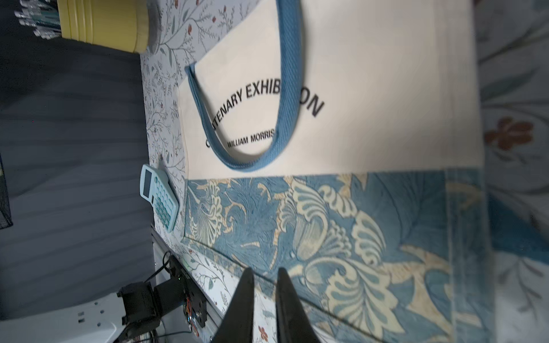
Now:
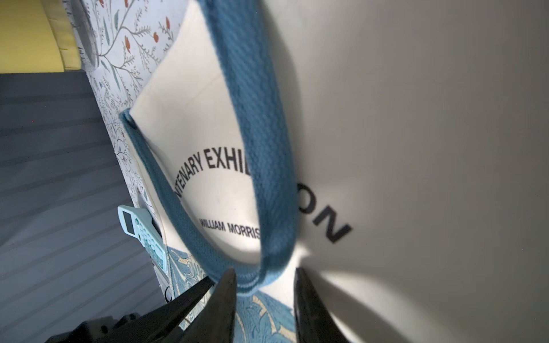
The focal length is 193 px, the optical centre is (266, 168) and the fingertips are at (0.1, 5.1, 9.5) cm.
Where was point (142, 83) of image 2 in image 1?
[194, 54]
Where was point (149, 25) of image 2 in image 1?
[210, 12]
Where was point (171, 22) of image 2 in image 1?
[227, 8]
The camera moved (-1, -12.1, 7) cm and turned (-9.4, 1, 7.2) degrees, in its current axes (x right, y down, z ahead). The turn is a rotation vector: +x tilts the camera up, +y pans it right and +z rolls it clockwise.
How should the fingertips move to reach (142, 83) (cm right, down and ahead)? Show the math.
Match in image 1: (194, 54)
Lens distortion: small, but non-square pixels can throw off triangulation
Depth ≈ 21.9 cm
Right of the camera ≈ -14.1 cm
Down from the camera ≈ -9.0 cm
From the fingertips = (right, down, depth) − fingertips = (-14.1, -9.0, 21.9) − (0.1, 5.1, 9.5) = (-14.2, -14.1, 12.4) cm
Would closing now pinch that exact spot? no
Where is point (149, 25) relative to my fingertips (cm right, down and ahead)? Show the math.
Match in image 1: (210, 12)
Lens distortion: small, but non-square pixels can throw off triangulation
Depth ≈ 16.5 cm
Right of the camera ≈ -10.0 cm
Down from the camera ≈ -11.5 cm
From the fingertips = (right, down, depth) − fingertips = (-10.0, -11.5, 16.5) − (0.1, 5.1, 9.5) = (-10.1, -16.6, 7.0) cm
Would closing now pinch that exact spot? no
